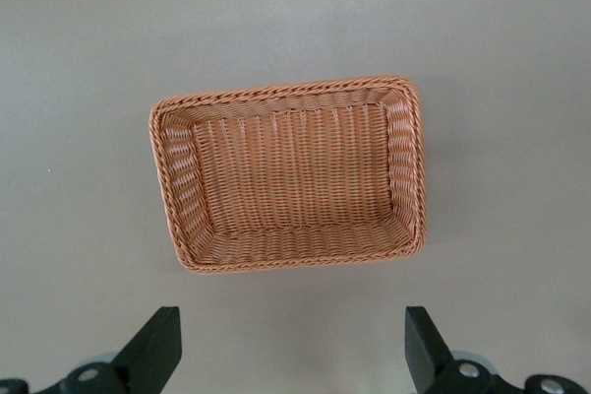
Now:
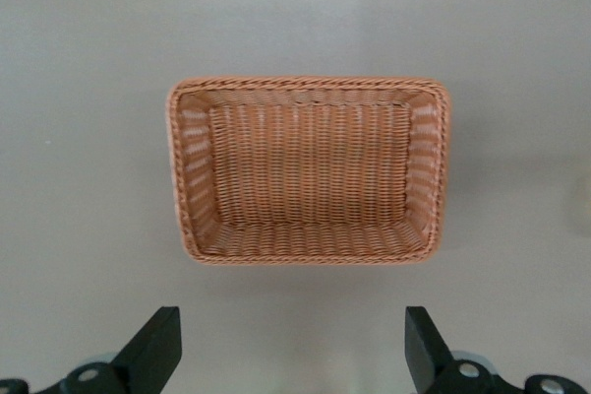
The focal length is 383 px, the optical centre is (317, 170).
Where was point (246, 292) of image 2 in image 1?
[245, 299]
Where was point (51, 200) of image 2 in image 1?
[56, 224]
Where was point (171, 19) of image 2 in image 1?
[149, 44]
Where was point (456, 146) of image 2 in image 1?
[436, 139]
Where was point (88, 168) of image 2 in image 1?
[87, 192]
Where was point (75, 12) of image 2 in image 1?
[62, 47]
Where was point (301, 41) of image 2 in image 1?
[273, 53]
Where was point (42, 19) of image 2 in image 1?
[33, 57]
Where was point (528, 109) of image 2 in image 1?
[504, 96]
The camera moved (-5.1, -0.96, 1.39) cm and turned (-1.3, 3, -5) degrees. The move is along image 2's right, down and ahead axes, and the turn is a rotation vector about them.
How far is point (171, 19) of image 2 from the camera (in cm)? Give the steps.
In image 1: (149, 44)
Lens distortion: small
Without the rotation = (149, 44) rotated by (1.3, -3, 5) degrees = (136, 16)
Shift in x = 136 - 171 = -35 px
Pixels from centre = 136 - 317 = -181 px
Depth = (focal length × move right - pixels from centre × move ahead) / shift = (383 × (-5.1) - (-181) × 1.39) / (-35) = (-1953.3 - (-251.59)) / (-35) = -1701.71 / (-35) = 48.6 cm
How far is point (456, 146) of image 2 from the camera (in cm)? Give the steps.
In image 1: (436, 139)
Lens distortion: small
Without the rotation = (436, 139) rotated by (1.3, -3, 5) degrees = (417, 140)
Shift in x = 417 - 456 = -39 px
Pixels from centre = 417 - 317 = 100 px
Depth = (focal length × move right - pixels from centre × move ahead) / shift = (383 × (-5.1) - 100 × 1.39) / (-39) = (-1953.3 - 139) / (-39) = -2092.3 / (-39) = 53.6 cm
